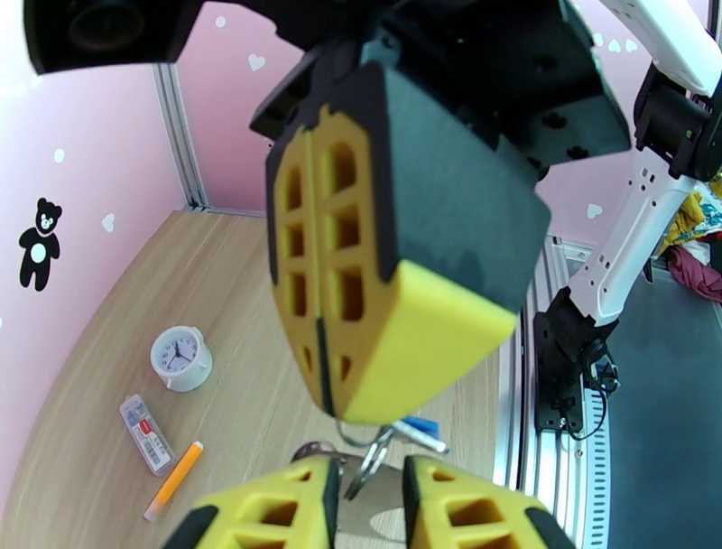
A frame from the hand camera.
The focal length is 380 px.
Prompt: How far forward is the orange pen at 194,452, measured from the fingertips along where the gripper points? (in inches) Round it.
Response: 8 inches

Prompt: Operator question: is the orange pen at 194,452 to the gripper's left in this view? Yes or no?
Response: Yes

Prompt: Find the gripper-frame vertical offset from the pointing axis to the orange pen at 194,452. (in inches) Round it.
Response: Down 11 inches

